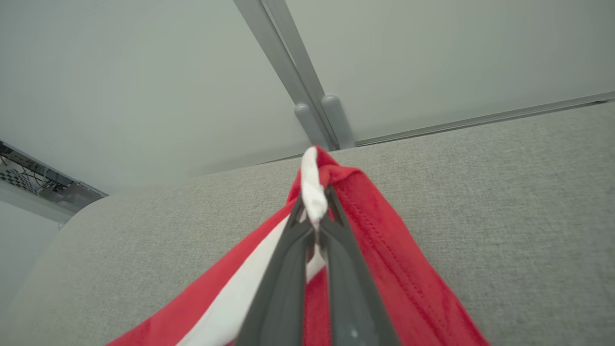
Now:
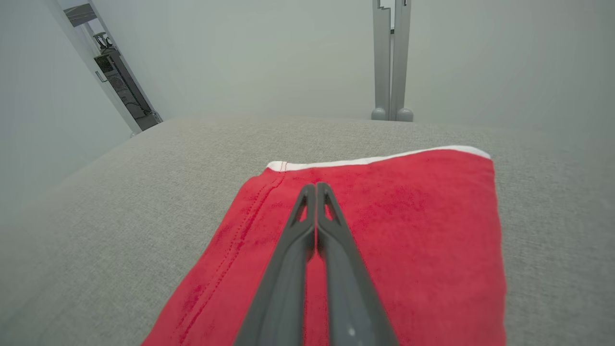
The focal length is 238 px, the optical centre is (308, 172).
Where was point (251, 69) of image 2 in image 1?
[141, 112]
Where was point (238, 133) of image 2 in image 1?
[115, 254]
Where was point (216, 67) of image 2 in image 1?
[104, 120]
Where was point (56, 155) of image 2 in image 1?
out of view
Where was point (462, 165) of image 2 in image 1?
moved
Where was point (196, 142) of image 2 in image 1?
[74, 283]
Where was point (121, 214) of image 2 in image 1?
out of view
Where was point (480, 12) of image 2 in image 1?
out of view
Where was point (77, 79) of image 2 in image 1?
out of view
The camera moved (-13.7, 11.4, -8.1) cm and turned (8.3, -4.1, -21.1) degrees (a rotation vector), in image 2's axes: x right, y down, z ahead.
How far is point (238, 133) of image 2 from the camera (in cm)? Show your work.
Same point in image 1: (115, 254)
Lens distortion: too large to triangulate
Depth ≈ 37.2 cm
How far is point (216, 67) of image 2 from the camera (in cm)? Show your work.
Same point in image 1: (104, 120)
Lens distortion: too large to triangulate
Depth ≈ 77.1 cm
